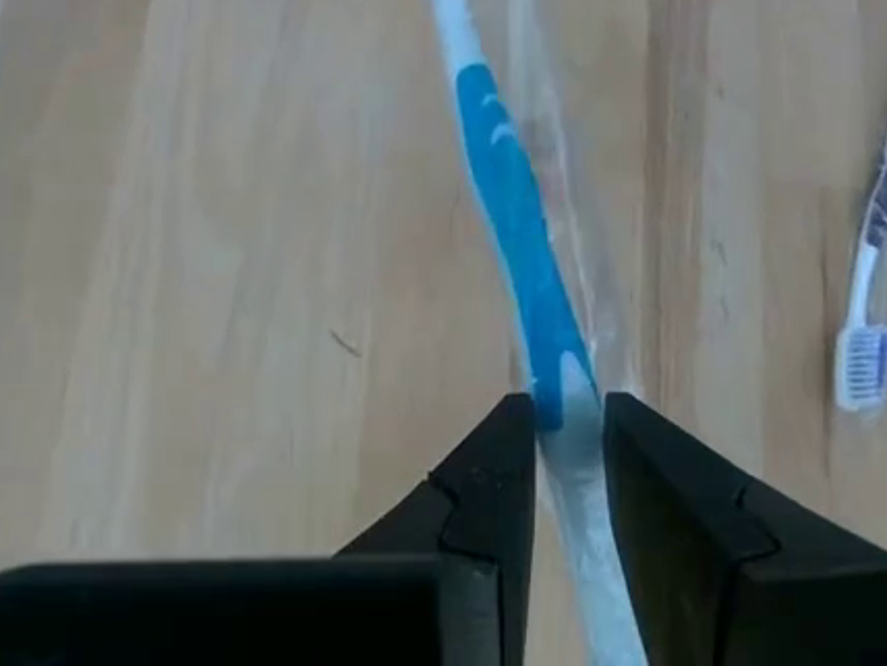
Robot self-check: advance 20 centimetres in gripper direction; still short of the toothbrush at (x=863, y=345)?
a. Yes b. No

b. No

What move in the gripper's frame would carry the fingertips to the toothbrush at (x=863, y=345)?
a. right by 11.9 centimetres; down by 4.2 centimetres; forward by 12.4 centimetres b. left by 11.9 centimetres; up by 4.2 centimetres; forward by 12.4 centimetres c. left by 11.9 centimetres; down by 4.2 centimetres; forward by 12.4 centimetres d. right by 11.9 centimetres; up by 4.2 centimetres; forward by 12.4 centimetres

a. right by 11.9 centimetres; down by 4.2 centimetres; forward by 12.4 centimetres

